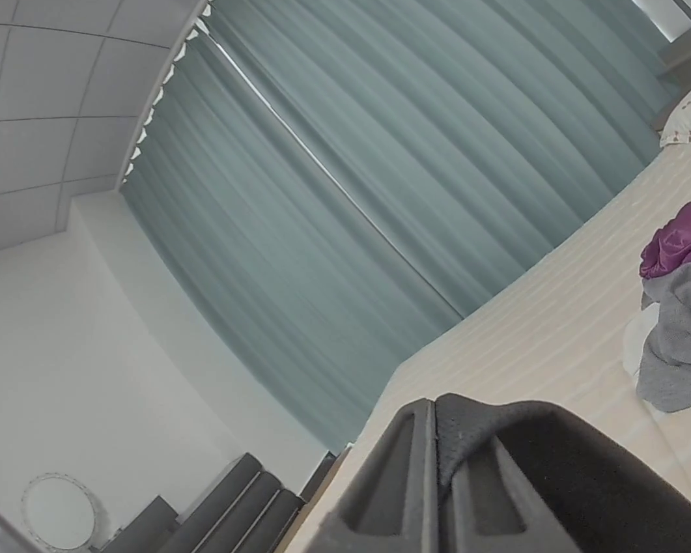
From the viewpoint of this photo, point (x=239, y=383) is 8.3 feet away.
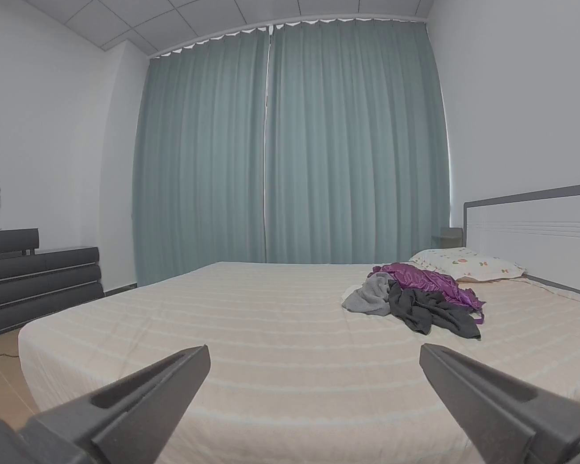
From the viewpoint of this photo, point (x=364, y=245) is 6.3 feet away.
